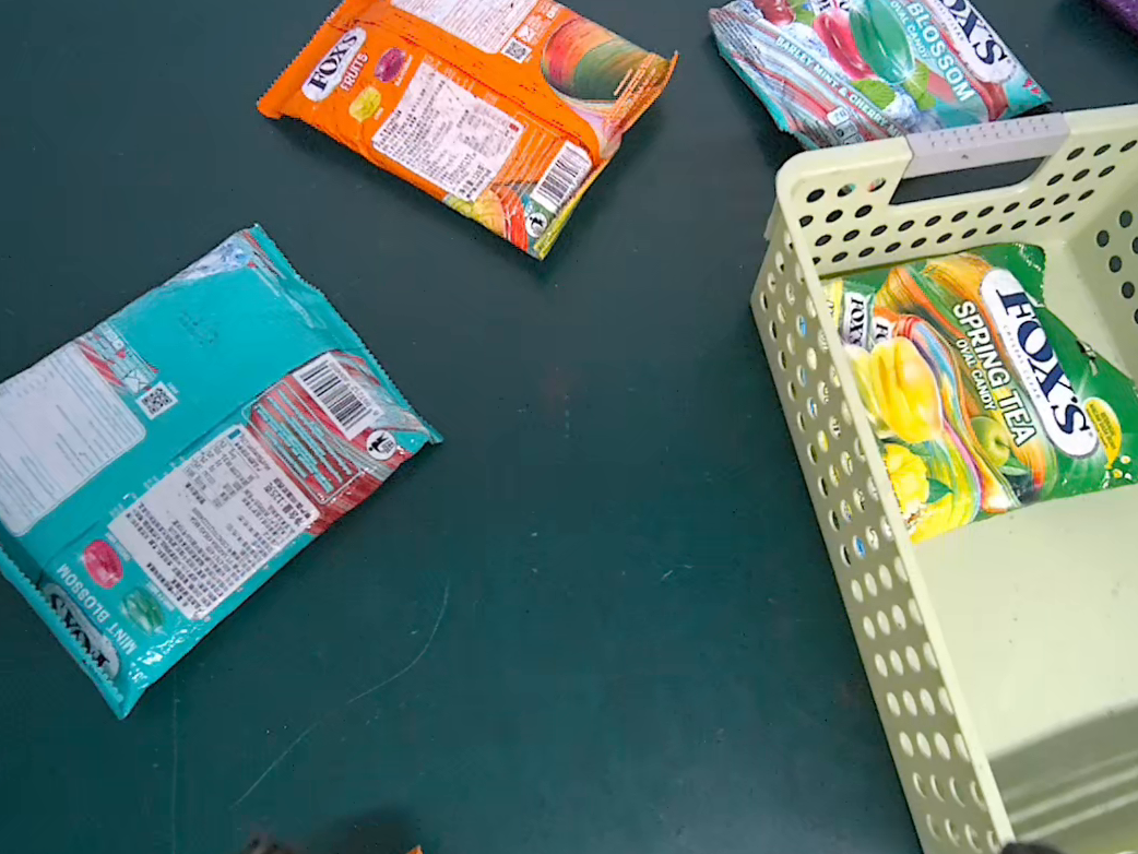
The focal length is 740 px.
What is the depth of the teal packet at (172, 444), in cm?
29.7
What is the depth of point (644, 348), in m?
0.350
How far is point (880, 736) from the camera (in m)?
0.311
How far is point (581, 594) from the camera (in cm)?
31.2
